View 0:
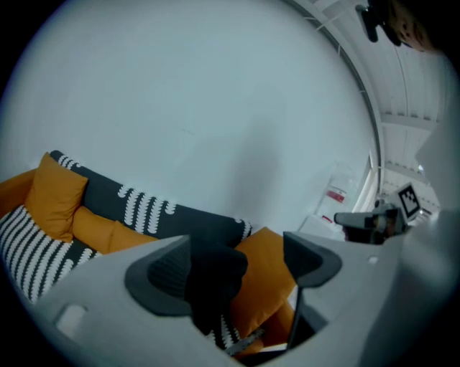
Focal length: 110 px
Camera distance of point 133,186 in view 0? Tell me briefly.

About 0.457 m.

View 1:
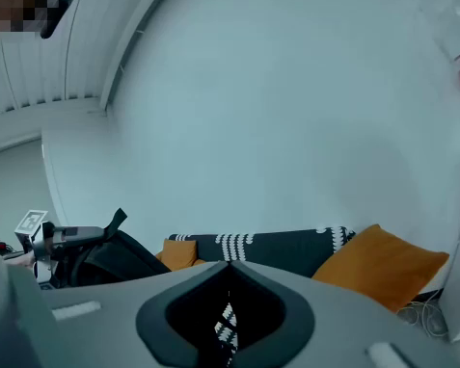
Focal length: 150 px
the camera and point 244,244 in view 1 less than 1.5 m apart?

Yes

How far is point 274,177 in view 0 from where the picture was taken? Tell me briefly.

Approximately 0.688 m.

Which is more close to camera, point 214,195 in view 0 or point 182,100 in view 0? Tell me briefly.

Point 182,100 in view 0 is closest.

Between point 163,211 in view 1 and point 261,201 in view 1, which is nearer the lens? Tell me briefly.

That's point 261,201 in view 1.

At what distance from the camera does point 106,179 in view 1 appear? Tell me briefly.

Looks like 1.651 m.

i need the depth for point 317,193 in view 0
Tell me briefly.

0.907 m, roughly.

